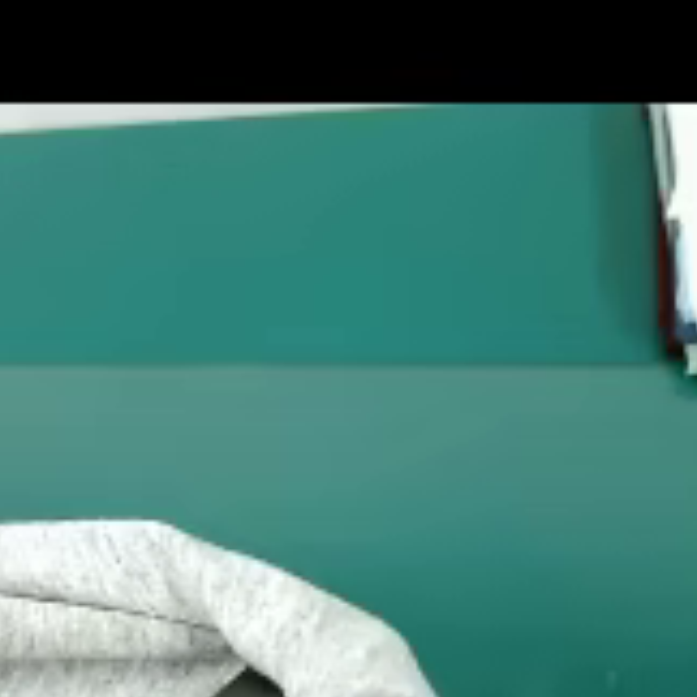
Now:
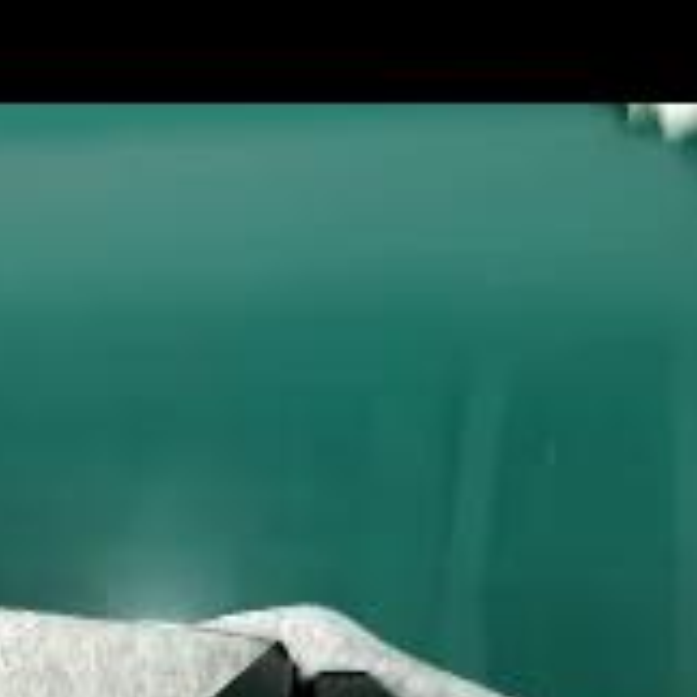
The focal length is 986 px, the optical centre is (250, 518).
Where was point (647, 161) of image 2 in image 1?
out of view
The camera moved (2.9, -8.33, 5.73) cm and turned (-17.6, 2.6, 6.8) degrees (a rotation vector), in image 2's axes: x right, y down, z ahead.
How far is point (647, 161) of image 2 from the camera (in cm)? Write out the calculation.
Match in image 1: out of view, so can't triangulate
Depth ≈ 59.6 cm
